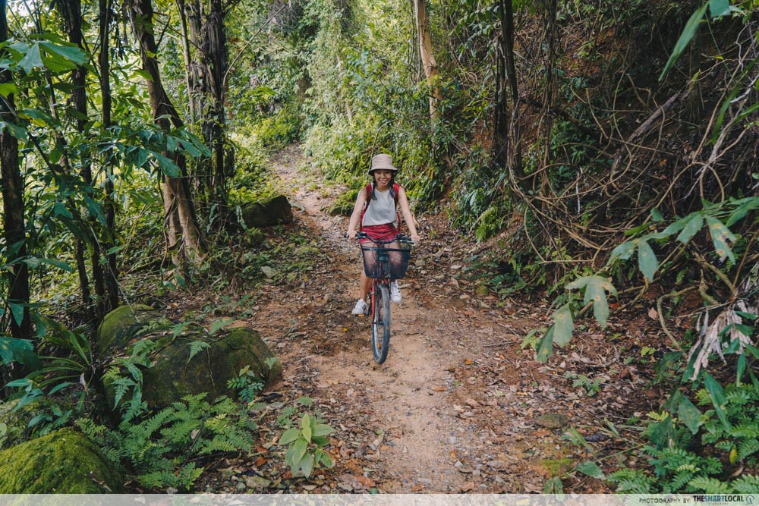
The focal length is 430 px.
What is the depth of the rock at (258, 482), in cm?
306.1
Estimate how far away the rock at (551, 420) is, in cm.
370.3
